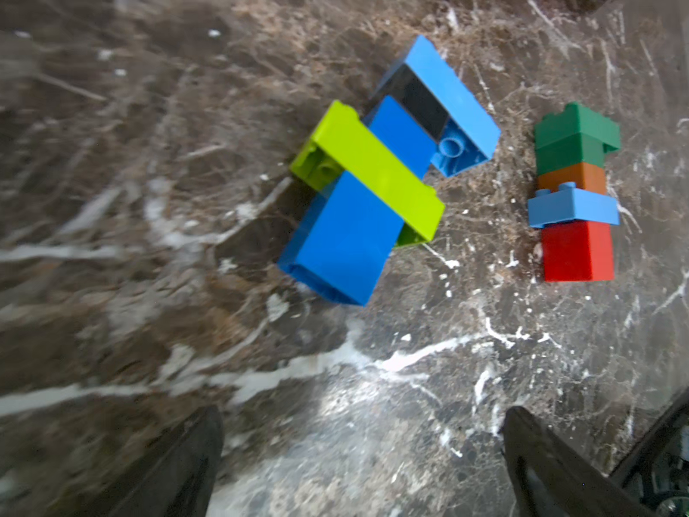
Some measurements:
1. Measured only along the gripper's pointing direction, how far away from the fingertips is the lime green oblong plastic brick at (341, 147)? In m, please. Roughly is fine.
0.05 meters
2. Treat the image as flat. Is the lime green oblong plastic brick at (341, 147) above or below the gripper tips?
above
